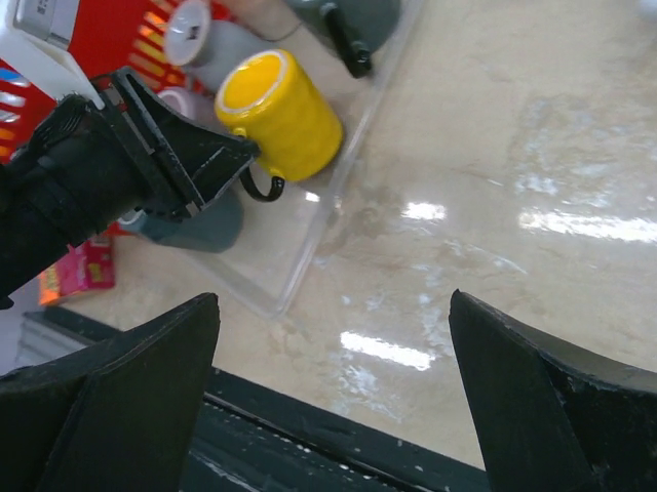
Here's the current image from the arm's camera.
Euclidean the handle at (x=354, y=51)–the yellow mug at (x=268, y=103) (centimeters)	9.3
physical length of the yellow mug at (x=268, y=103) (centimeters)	11.3
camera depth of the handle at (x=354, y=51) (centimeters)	34.5
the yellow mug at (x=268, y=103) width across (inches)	2.7
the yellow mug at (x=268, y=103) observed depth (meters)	0.316
